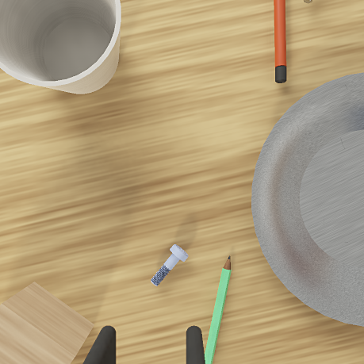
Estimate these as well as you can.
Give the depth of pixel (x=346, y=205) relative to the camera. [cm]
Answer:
32.7
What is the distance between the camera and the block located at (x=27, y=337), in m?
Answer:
0.268
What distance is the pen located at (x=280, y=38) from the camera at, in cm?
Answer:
32.3
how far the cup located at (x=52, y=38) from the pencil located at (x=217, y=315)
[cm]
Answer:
26.0
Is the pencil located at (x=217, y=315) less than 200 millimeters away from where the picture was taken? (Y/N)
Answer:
N.
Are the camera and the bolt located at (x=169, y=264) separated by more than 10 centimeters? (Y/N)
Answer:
Y.
